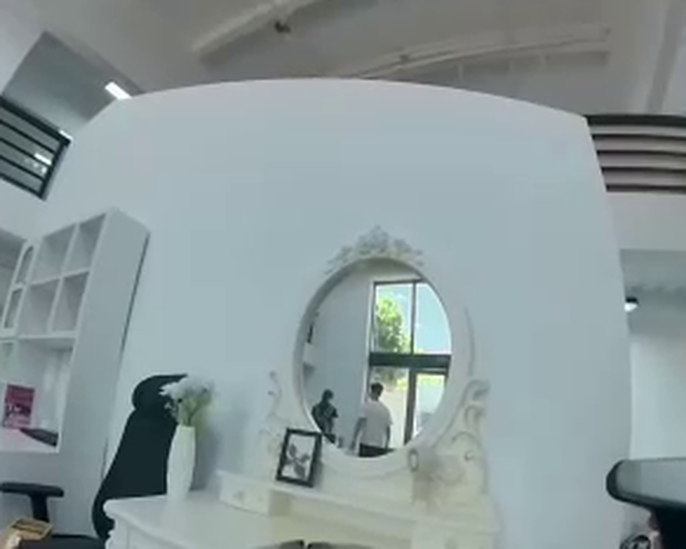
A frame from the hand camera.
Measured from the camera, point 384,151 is 1.31m away.
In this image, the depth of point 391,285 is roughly 1.08m.
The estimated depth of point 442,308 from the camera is 0.99m.
